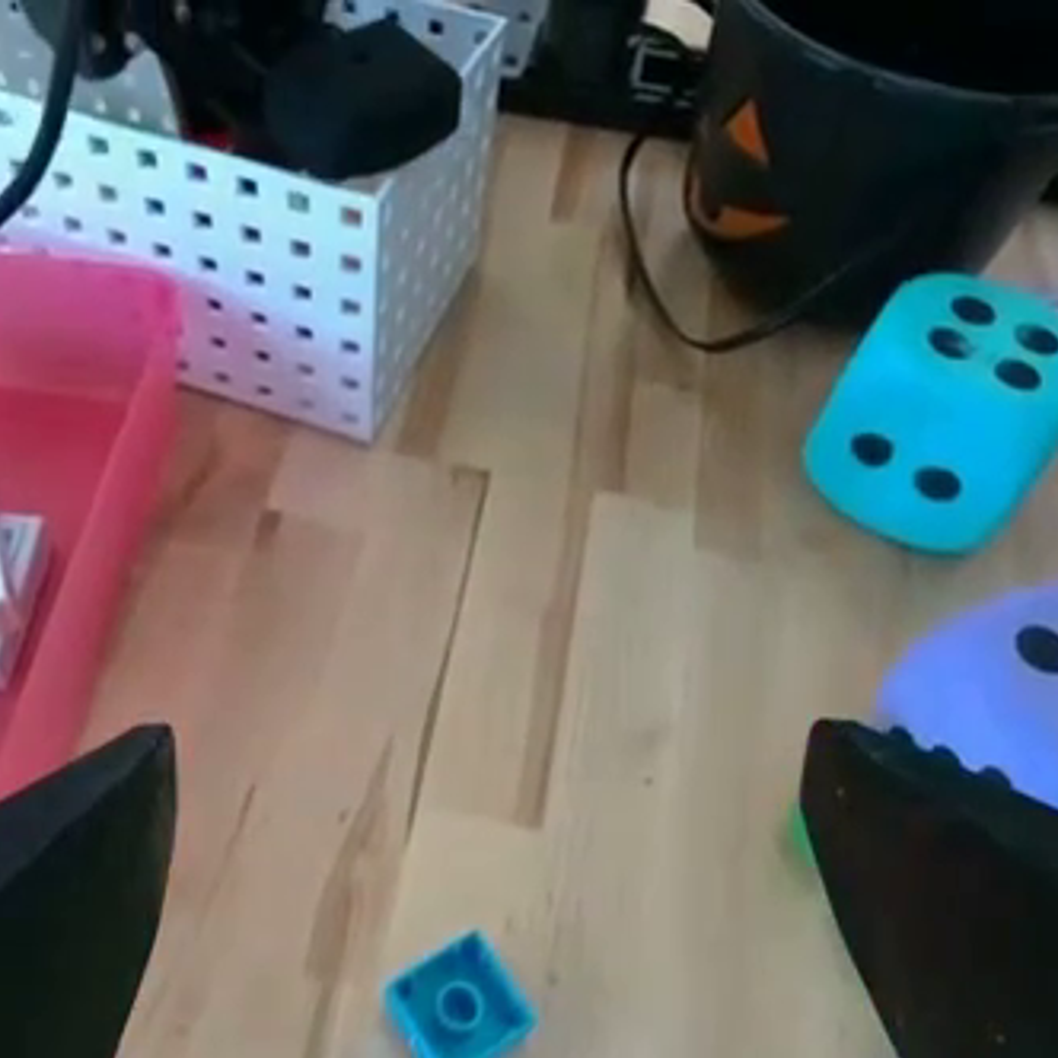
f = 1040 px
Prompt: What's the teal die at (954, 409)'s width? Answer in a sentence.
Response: A grasp on the teal die at (954, 409) requires a jaw opening of about 7.9 cm.

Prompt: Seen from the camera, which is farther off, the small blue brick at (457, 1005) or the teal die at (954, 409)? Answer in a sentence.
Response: Looking at the small blue brick at (457, 1005) and the teal die at (954, 409), the one further back is the teal die.

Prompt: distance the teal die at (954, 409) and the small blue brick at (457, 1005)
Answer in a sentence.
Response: The distance separating the teal die at (954, 409) and the small blue brick at (457, 1005) is roughly 27.5 cm.

